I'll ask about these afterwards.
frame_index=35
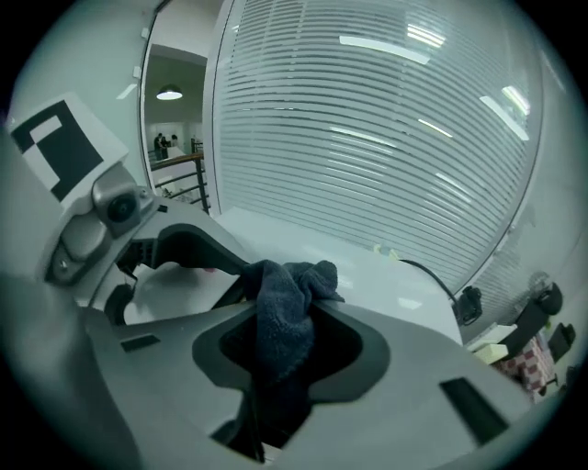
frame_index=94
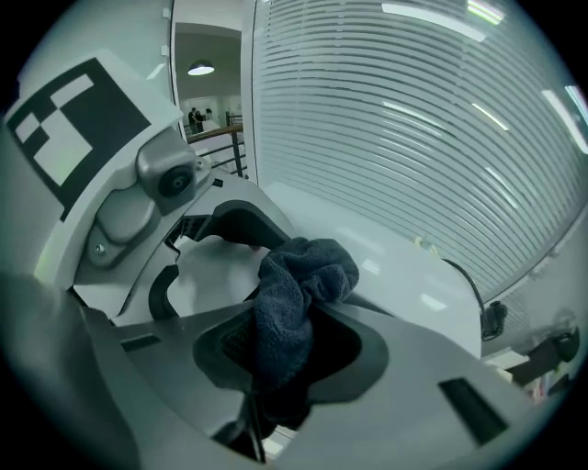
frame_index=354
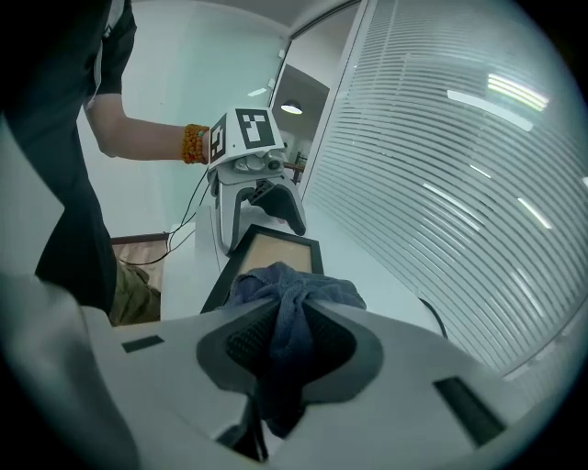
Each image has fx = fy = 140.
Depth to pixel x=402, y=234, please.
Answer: 36 cm
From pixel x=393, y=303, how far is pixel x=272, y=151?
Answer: 29 cm
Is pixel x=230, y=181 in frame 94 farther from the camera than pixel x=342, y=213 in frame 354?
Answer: nope
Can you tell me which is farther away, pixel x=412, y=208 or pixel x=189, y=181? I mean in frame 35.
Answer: pixel x=189, y=181
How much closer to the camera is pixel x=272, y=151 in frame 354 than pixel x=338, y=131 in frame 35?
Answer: 13 cm
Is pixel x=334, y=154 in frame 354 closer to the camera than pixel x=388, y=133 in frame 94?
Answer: nope
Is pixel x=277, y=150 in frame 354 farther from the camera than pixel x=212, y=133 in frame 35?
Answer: nope
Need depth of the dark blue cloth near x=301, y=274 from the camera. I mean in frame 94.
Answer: 10 cm
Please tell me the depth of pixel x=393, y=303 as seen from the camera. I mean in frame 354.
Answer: 18 cm
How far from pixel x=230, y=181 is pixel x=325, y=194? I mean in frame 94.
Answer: 39 cm
